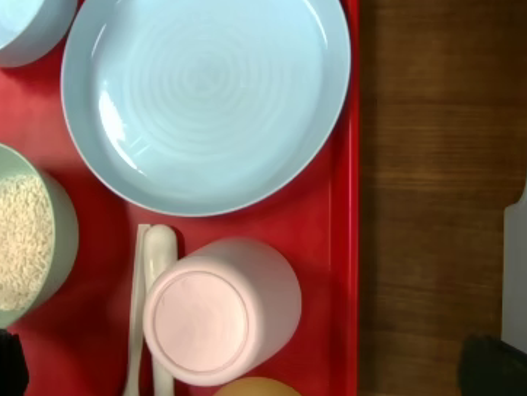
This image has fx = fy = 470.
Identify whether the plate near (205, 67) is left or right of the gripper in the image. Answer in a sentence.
The plate near (205, 67) lies to the gripper's left.

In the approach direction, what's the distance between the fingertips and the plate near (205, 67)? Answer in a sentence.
Looking down the gripper's axis, the fingertips are behind the plate near (205, 67) by 24.0 cm.

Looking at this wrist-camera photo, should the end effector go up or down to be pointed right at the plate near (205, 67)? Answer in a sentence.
To be aimed dead at the plate near (205, 67), I should move in my camera view up.

